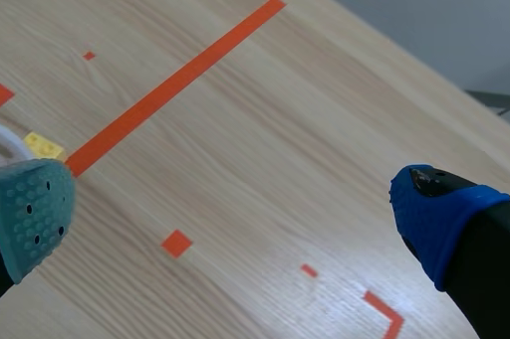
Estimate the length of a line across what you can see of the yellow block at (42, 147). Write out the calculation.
Physical size ~ 3.7 cm
Endpoints: (24, 138), (62, 159)
Size in the image = sqrt((62 - 24)**2 + (159 - 138)**2) = 43 px
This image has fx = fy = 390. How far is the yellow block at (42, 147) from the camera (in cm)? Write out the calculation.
Distance from the camera = focal length * physical size / size in the image = 390 * 3.7 / 43 = 33.6 cm
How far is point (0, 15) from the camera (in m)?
0.394
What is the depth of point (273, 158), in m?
0.400
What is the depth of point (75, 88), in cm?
37.8
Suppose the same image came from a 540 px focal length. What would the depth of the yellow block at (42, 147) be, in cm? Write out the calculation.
Distance from the camera = focal length * physical size / size in the image = 540 * 3.7 / 43 = 46.5 cm
